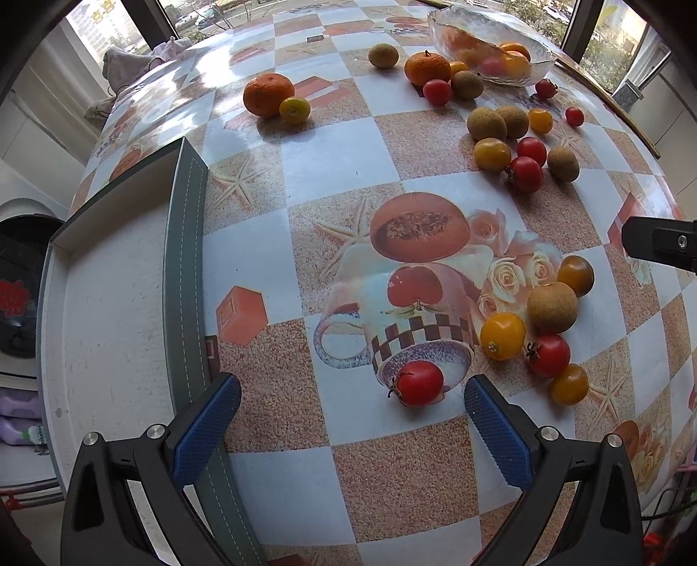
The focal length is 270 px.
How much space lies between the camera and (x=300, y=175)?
0.148 m

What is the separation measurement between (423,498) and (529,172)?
7.22 inches

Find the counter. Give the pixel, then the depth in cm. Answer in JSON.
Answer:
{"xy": [340, 148], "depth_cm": 15.0}

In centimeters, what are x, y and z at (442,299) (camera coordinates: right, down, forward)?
(4.3, 0.1, 12.3)

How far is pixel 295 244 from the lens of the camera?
0.449 ft

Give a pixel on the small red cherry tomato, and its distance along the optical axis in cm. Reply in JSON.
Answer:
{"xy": [417, 383], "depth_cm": 10.3}

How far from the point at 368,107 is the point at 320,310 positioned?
149 millimetres

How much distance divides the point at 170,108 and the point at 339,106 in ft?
0.706

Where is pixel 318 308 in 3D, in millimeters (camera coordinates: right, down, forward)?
(-16, 5, 128)

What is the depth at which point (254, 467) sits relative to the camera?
0.112m

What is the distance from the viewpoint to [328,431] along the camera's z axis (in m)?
0.114

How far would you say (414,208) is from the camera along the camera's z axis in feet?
0.445

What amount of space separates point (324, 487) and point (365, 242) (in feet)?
0.410

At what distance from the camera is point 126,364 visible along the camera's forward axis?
126mm

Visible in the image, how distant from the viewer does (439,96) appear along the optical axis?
143mm

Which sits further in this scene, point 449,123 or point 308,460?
point 449,123

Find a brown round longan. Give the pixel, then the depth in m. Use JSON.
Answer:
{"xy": [552, 307], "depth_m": 0.099}

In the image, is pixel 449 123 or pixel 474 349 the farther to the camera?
pixel 449 123

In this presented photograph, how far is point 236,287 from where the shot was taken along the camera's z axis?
13.5 cm

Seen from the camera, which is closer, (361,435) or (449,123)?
(361,435)
